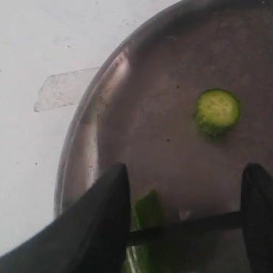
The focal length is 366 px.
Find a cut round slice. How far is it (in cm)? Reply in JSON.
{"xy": [217, 110], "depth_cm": 19.8}
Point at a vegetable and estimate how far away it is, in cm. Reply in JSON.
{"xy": [144, 262], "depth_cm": 17.6}
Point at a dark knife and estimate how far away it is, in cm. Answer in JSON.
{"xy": [205, 226], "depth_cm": 18.7}
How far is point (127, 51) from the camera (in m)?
0.210
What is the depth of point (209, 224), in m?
0.188
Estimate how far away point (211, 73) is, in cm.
22.2
